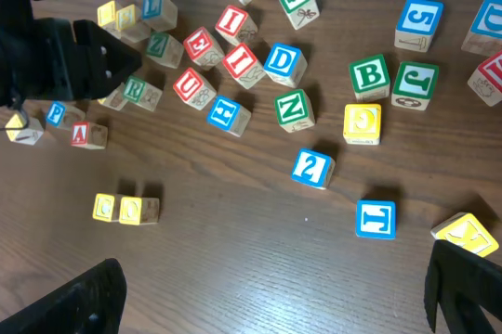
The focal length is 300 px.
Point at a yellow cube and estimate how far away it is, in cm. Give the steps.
Pixel: (361, 114)
Edges: (362, 104), (362, 144)
Apparent size = 144 - 104 = 40 px
Actual size: about 3.5 cm
Depth = focal length * actual size / apparent size = 300 * 3.5 / 40 = 26.2 cm
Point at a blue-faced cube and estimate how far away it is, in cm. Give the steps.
Pixel: (313, 163)
Edges: (295, 162), (331, 175)
Apparent size = sqrt((331 - 295)^2 + (175 - 162)^2) = 38 px
Actual size: about 3.4 cm
Depth = focal length * actual size / apparent size = 300 * 3.4 / 38 = 26.8 cm
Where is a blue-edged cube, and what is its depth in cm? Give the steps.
Pixel: (376, 211)
Edges: (356, 219), (395, 219)
Apparent size = 395 - 356 = 39 px
Actual size: about 3.0 cm
Depth = focal length * actual size / apparent size = 300 * 3.0 / 39 = 23.1 cm
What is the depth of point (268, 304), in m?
0.30
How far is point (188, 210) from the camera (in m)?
0.34
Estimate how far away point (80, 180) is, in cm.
41.1
